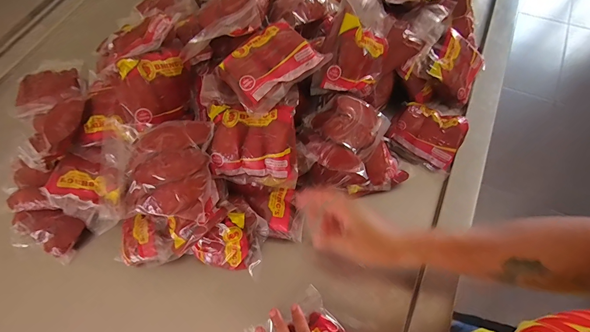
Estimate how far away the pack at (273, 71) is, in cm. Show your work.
Edge pixels: (237, 97), (306, 39)
True size ≈ 12.4 cm
Size in the image = sqrt((306 - 237)^2 + (97 - 39)^2) = 90 px
Focal length ≈ 300 px
Depth = focal length * true size / size in the image = 300 * 12.4 / 90 = 41.3 cm
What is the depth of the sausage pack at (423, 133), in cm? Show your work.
Edge pixels: (392, 119), (460, 146)
True size ≈ 13.3 cm
Size in the image = sqrt((460 - 392)^2 + (146 - 119)^2) = 73 px
Depth = focal length * true size / size in the image = 300 * 13.3 / 73 = 54.7 cm
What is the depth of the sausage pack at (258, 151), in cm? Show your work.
Edge pixels: (209, 149), (296, 149)
True size ≈ 12.3 cm
Size in the image = 296 - 209 = 87 px
Depth = focal length * true size / size in the image = 300 * 12.3 / 87 = 42.4 cm
